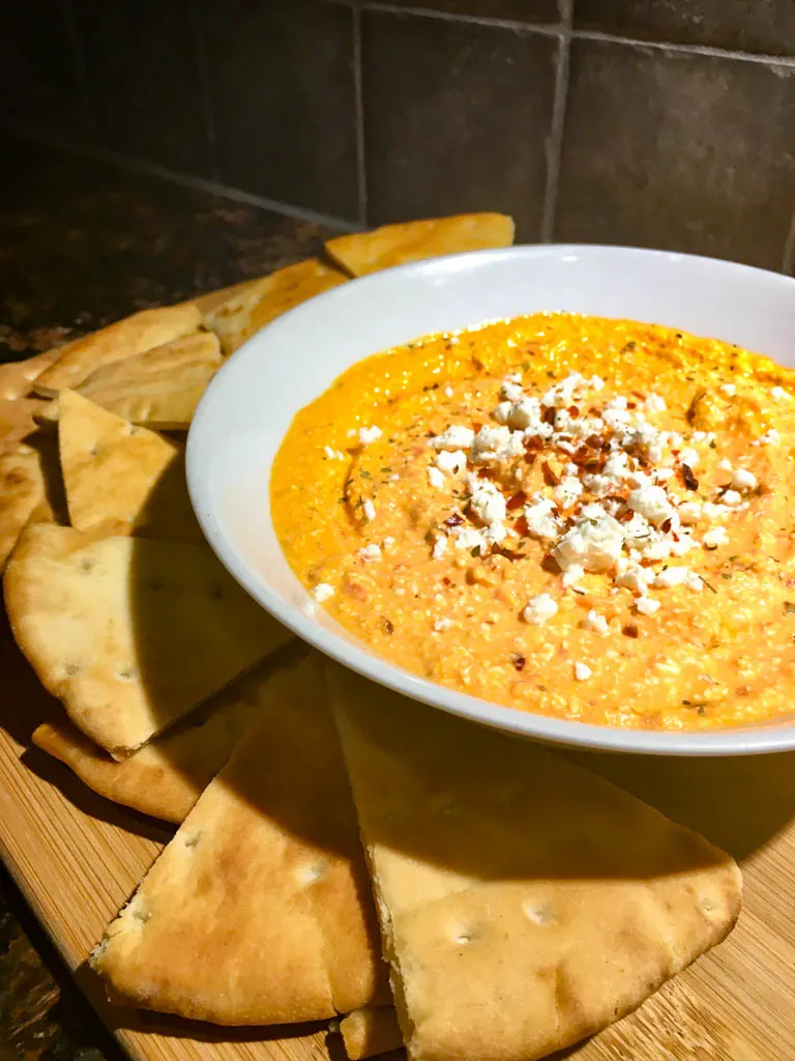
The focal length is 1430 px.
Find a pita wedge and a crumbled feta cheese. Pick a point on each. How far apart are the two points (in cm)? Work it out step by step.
Pita wedge: at (258, 884), depth ≈ 29.5 cm
Crumbled feta cheese: at (590, 542), depth ≈ 33.0 cm
Offset across the image ≈ 10.2 cm
Depth offset = 33.0 - 29.5 = 3.5 cm
Total distance = √(offset across the image² + depth offset²) = √(10.2² + 3.5²) = 10.8 cm
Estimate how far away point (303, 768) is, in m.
0.314
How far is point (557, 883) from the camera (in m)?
0.289
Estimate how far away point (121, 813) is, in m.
0.318
